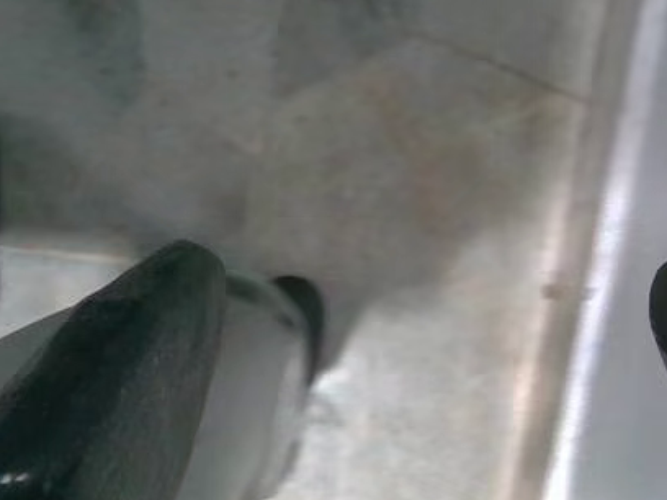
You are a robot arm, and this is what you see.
In the real scene, point (553, 419) and point (497, 133) are separated by 26.2 cm, point to point.
The z-distance from the camera to point (264, 13) is 60.9 cm.
From the viewpoint of this photo, point (497, 133) is 60.6 cm away.
The estimated depth of point (553, 419) from the camera is 56.5 cm.
From where the picture was taken, point (532, 433) is about 60.6 cm away.
